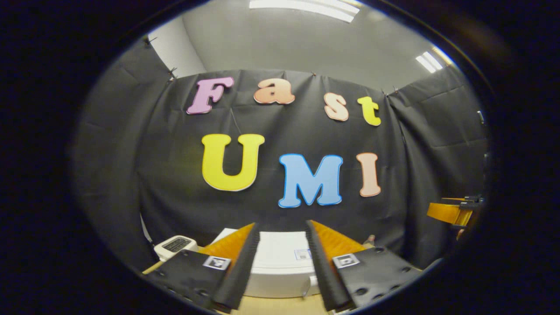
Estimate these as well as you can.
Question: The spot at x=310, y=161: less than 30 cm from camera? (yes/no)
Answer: No.

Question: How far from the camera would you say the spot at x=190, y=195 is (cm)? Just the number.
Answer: 63.0

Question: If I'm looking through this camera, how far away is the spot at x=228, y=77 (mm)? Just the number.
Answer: 795

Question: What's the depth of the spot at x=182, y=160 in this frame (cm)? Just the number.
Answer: 66.2

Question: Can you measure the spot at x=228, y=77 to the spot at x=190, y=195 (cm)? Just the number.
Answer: 92.4

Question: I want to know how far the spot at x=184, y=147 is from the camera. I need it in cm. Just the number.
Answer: 68.0

